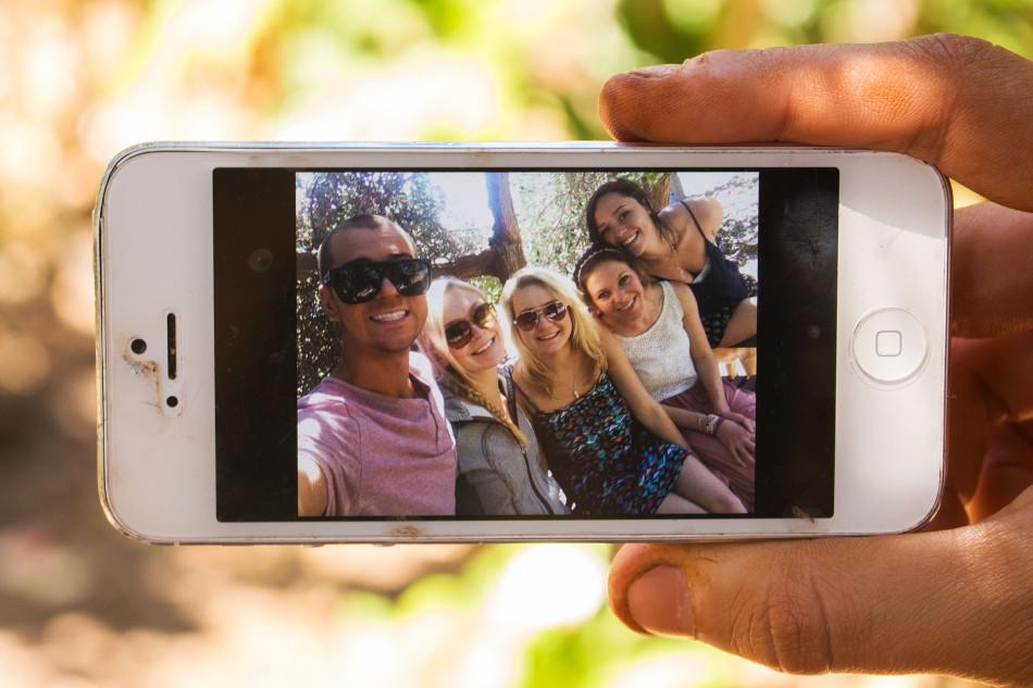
What's the depth to the white smartphone? (in cm) Number only.
18.0
Checking: how far is the white smartphone seen at 369,403 from the point at 284,417? (in cm) Number only.
1.3
Range to the point at 816,208? (in cm) Number only.
18.0
Along the viewing direction, how far away is the point at 424,310? (in cm) Number only.
17.9
